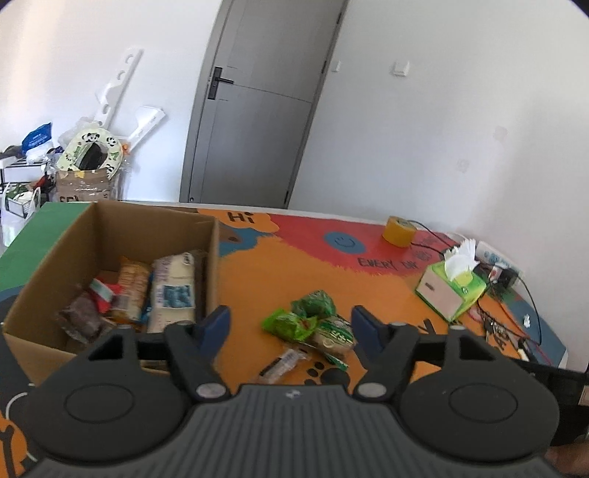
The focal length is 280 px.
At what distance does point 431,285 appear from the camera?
44.2 cm

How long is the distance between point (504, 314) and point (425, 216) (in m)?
0.614

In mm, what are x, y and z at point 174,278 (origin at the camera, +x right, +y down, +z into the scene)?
(-110, 30, 238)

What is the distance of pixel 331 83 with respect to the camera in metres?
1.709

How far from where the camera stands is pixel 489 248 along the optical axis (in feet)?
2.326

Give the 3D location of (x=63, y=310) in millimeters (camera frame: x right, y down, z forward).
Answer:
(-213, 61, 182)

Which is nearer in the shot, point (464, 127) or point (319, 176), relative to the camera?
point (464, 127)

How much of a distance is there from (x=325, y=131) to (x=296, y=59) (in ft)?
1.982

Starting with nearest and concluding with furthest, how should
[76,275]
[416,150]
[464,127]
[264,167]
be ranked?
[76,275], [464,127], [416,150], [264,167]

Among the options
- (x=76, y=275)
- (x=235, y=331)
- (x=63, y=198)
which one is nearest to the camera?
(x=76, y=275)

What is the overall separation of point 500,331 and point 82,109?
90.57 inches

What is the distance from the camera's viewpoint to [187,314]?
20.8cm

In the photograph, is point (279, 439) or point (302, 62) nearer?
point (279, 439)

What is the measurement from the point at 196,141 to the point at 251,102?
18.91 inches

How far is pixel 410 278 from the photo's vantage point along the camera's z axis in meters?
0.522

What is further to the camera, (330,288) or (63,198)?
(63,198)

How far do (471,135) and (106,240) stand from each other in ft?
3.672

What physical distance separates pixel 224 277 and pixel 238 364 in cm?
14.7

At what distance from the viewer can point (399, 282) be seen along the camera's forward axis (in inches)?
19.61

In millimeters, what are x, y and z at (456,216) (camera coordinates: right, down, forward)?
(618, -109, 898)

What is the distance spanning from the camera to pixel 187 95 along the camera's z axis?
1.542 m

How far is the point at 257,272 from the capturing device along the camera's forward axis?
16.18 inches

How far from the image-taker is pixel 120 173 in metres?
1.476
